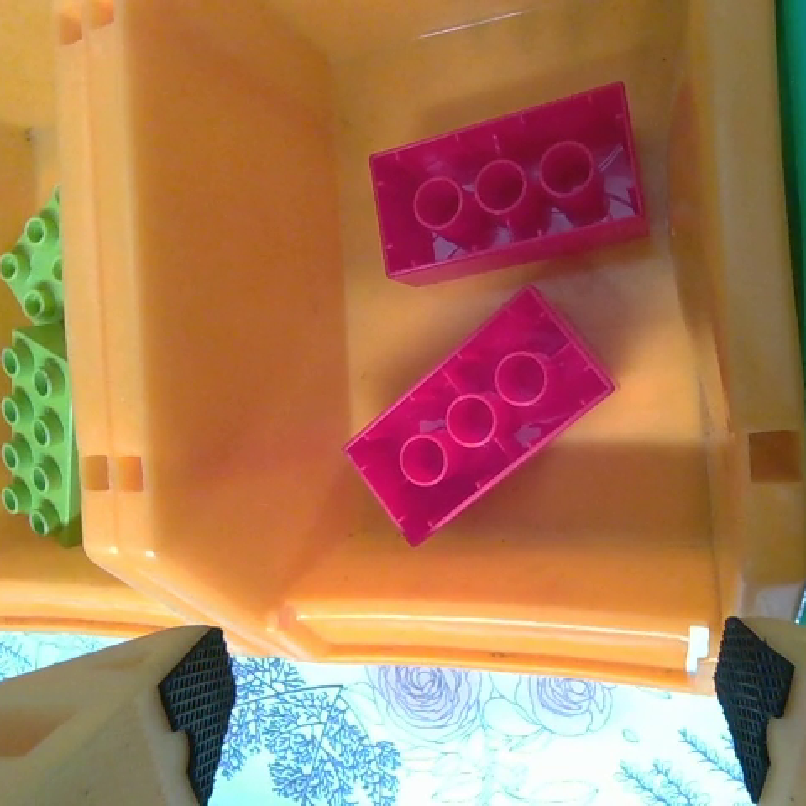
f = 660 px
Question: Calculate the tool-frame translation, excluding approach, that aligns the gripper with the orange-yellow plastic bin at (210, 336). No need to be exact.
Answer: Just 55 millimeters to the left and 25 millimeters up.

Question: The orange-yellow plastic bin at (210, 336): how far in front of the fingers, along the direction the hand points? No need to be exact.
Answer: 63 millimeters in the pointing direction.

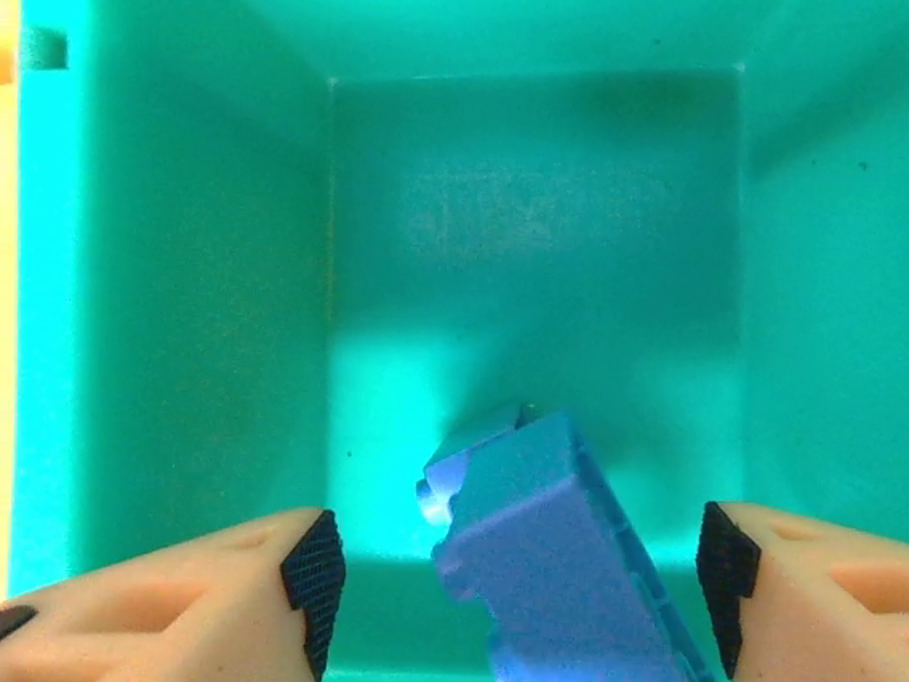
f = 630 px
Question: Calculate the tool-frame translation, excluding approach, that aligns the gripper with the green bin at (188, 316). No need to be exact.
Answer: Just 54 millimeters to the left and 26 millimeters up.

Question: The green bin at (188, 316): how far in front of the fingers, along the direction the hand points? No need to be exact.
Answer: 21 millimeters in the pointing direction.

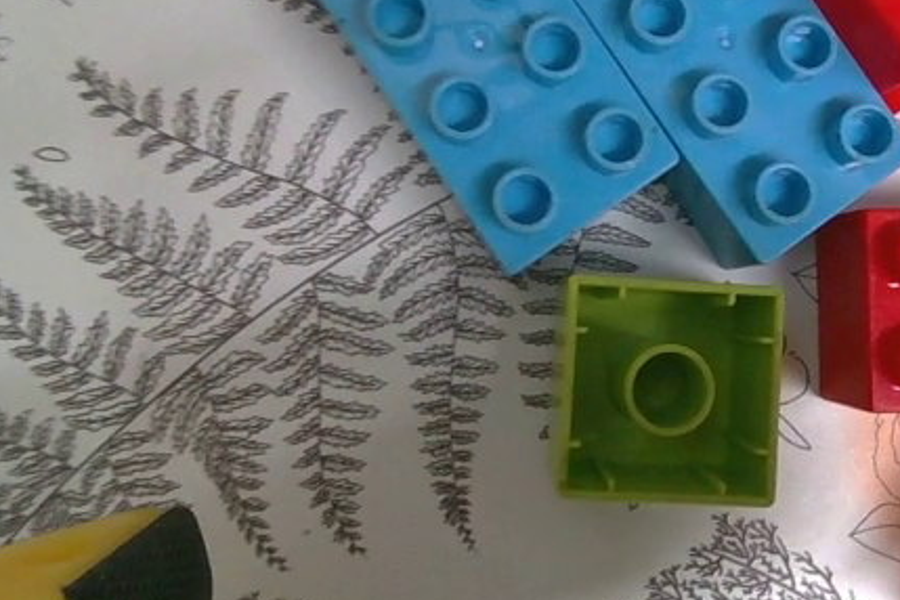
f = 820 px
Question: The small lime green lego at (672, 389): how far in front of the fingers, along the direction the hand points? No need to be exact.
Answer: 38 millimeters in the pointing direction.

